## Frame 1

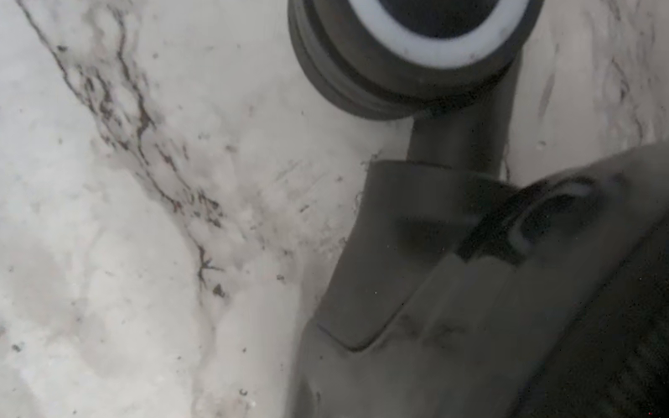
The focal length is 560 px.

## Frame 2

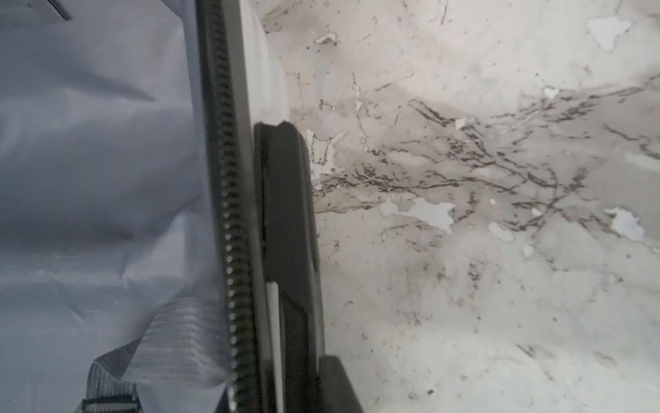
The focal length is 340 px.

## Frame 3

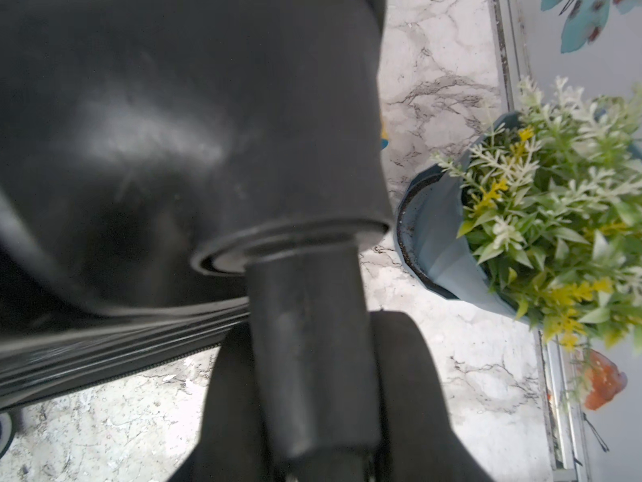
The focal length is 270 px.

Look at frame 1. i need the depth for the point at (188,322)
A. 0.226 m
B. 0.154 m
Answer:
B
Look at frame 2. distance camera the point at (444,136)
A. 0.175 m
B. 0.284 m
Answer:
A
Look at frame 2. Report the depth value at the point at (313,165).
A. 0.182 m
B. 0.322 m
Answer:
A
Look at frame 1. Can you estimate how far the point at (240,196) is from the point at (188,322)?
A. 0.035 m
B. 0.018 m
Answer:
A
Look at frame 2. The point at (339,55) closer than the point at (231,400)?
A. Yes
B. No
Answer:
B
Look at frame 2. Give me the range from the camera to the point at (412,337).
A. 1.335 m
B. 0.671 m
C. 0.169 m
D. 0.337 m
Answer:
C
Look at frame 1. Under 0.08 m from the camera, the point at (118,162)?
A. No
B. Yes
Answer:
A
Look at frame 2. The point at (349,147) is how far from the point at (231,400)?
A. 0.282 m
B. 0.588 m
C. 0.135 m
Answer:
C
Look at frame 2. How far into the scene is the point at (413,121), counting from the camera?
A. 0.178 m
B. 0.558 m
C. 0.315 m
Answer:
A
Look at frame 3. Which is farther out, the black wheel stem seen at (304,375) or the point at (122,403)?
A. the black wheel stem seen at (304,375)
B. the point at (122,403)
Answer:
B
